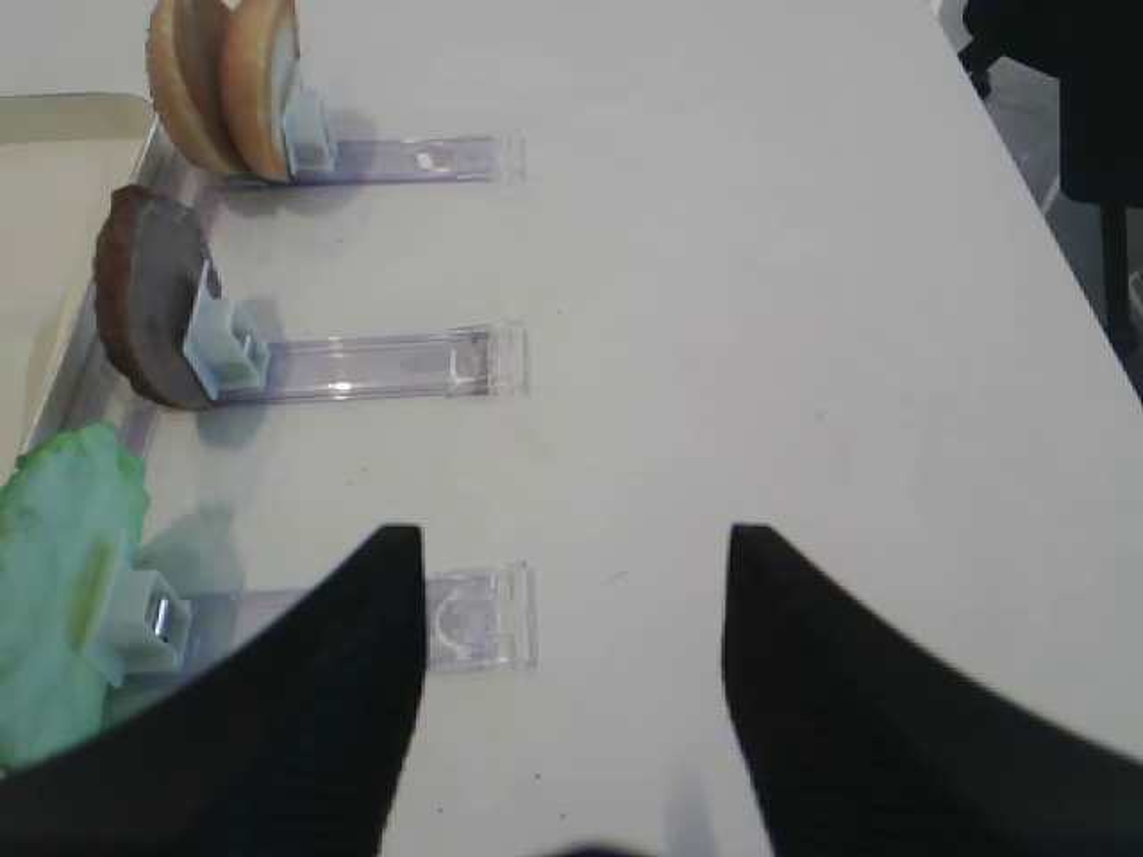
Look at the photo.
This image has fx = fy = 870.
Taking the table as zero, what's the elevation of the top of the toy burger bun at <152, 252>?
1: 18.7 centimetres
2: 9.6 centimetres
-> 2
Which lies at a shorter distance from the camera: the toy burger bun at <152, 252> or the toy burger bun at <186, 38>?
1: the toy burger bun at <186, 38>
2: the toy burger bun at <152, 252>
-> 2
